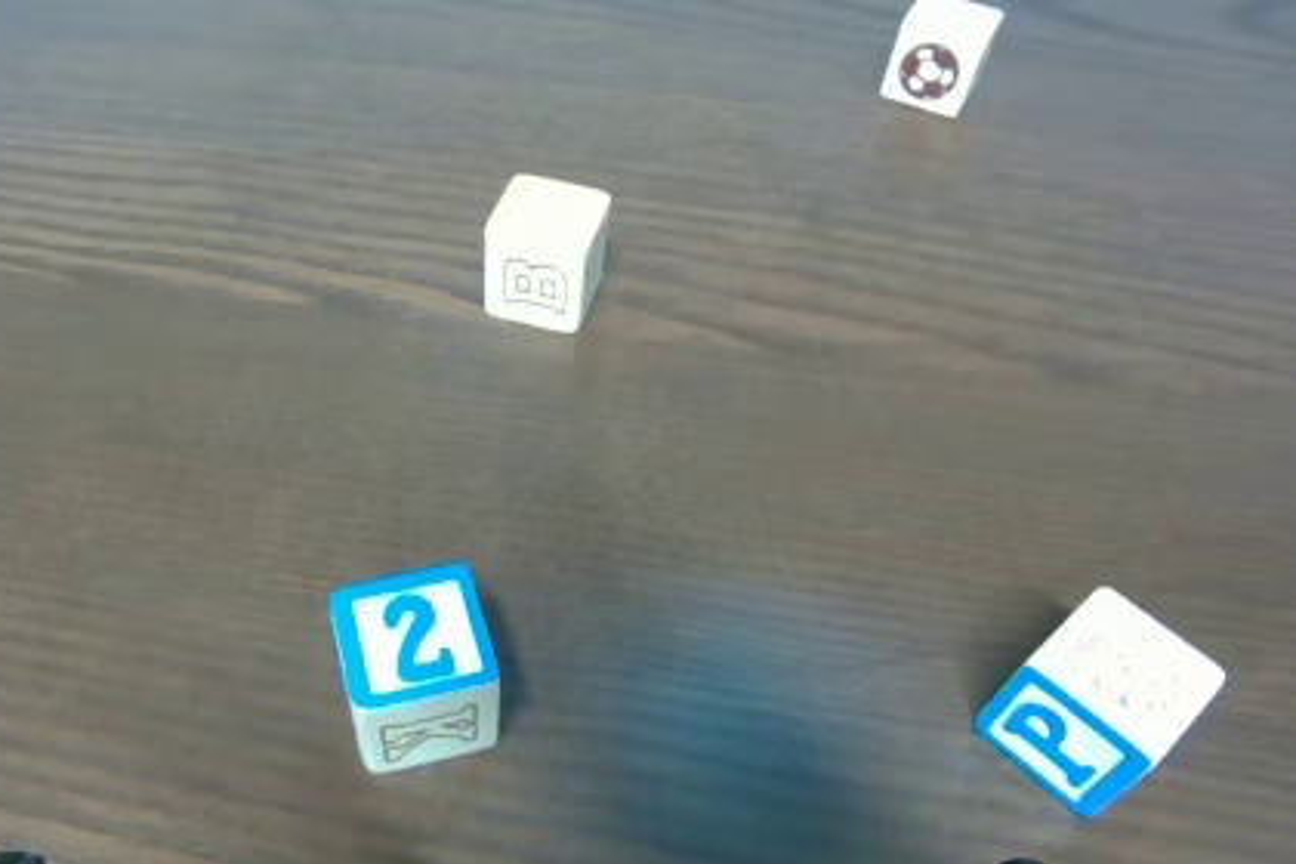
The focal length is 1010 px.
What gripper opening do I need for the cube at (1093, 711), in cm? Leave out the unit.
4.1
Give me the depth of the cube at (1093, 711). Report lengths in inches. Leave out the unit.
7.8
